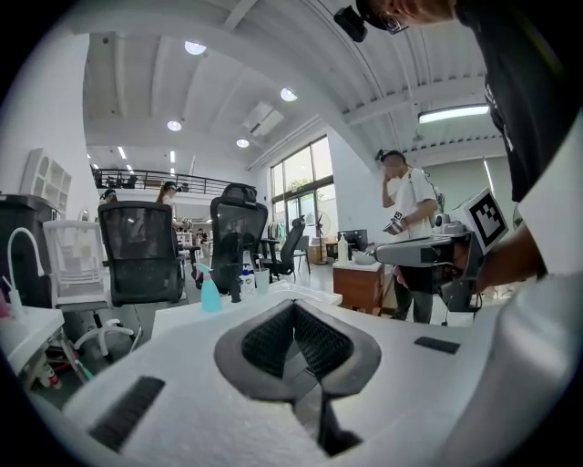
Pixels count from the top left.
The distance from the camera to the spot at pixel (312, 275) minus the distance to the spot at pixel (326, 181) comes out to -1.55 m.
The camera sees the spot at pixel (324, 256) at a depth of 3.95 m.
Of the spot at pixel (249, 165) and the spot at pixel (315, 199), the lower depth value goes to the spot at pixel (315, 199).
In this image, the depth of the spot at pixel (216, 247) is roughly 0.86 m.
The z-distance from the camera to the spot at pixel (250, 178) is 6.38 m.
